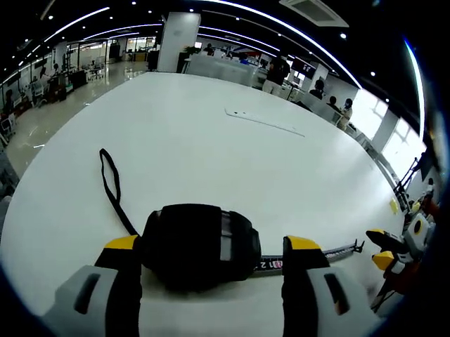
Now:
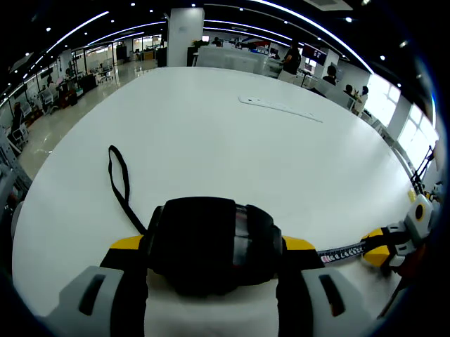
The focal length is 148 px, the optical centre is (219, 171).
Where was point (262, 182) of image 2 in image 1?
[243, 192]
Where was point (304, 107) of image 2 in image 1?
[288, 121]
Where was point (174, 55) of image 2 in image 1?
[165, 59]
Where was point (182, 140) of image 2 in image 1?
[170, 149]
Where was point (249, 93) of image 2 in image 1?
[235, 106]
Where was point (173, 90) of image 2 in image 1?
[163, 97]
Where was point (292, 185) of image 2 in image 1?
[270, 196]
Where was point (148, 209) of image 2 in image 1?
[138, 213]
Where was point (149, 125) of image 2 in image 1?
[139, 132]
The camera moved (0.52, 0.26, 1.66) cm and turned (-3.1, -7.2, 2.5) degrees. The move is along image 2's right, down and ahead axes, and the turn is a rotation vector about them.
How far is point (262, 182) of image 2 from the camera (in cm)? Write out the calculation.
In image 1: (243, 192)
Lens distortion: small
With the camera's turn undone = (243, 192) rotated by (3.1, 7.2, -2.5) degrees = (263, 183)
Parallax in x = 263 - 262 = 1 px, too small to triangulate
Estimated depth ≈ 18.7 cm
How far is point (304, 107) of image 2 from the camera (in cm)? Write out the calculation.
In image 1: (288, 121)
Lens distortion: too large to triangulate
Estimated depth ≈ 45.6 cm
